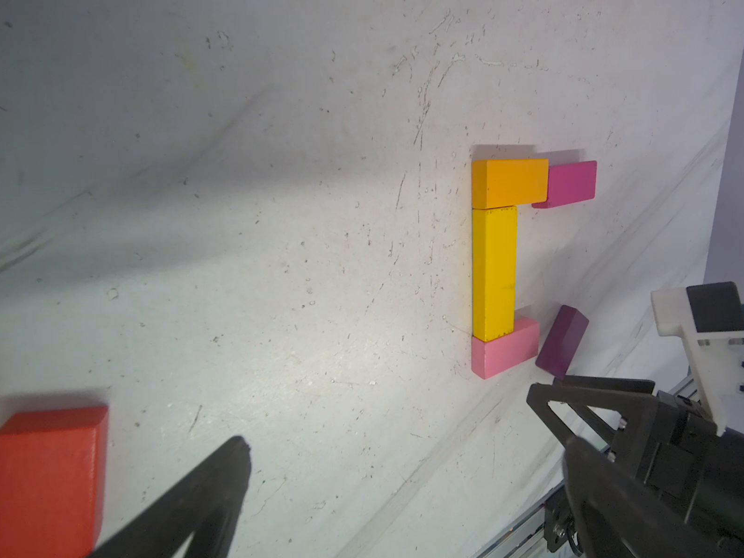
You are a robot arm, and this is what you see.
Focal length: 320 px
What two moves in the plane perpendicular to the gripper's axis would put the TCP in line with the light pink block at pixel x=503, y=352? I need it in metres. right by 0.072 m and down by 0.072 m
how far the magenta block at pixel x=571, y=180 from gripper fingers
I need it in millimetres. 231 mm
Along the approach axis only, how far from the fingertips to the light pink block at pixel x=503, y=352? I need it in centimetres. 13.1 cm
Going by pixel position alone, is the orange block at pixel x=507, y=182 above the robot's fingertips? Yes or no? yes
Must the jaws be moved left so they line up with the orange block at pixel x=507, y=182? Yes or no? no
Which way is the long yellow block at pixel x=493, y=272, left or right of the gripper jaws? right
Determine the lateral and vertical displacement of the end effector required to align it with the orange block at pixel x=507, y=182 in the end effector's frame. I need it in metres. right by 0.065 m and up by 0.045 m
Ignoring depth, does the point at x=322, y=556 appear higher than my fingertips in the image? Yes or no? no
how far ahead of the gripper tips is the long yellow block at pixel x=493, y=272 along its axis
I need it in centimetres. 13.8 cm
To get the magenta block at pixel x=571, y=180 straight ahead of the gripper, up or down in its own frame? up
